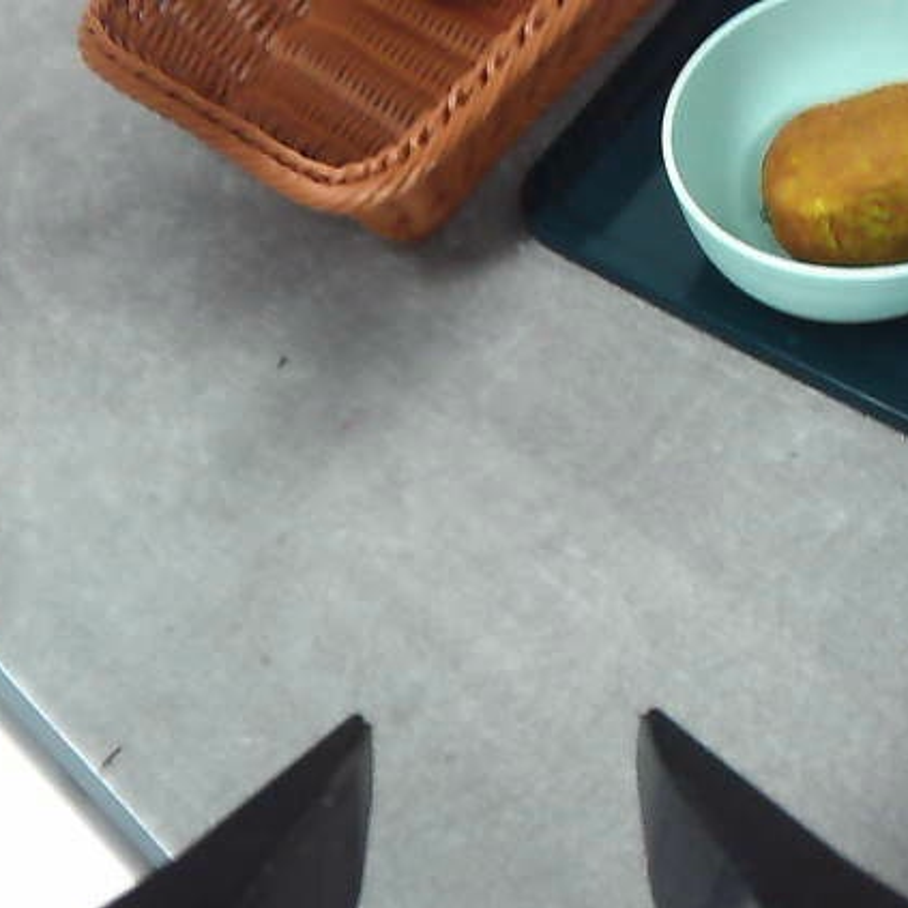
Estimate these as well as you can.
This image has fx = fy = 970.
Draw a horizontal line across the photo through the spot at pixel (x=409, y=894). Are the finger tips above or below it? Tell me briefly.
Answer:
The finger tips appear above the spot at pixel (x=409, y=894) in the photo.
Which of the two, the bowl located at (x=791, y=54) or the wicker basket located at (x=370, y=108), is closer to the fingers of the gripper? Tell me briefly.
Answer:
The answer is the bowl.
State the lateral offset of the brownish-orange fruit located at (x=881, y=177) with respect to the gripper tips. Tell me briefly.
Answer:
4.6 inches right, roughly.
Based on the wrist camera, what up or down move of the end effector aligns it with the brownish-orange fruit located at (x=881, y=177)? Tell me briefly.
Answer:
About 2.4 inches up.
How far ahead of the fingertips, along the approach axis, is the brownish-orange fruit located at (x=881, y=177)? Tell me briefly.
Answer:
8.4 inches forward.
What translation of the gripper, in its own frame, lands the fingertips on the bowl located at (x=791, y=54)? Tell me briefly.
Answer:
Go 3.9 inches right, 3.9 inches up and 10.5 inches forward.
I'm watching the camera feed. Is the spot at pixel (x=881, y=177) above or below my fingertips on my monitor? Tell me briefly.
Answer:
In the camera image, the spot at pixel (x=881, y=177) is above the fingertips.
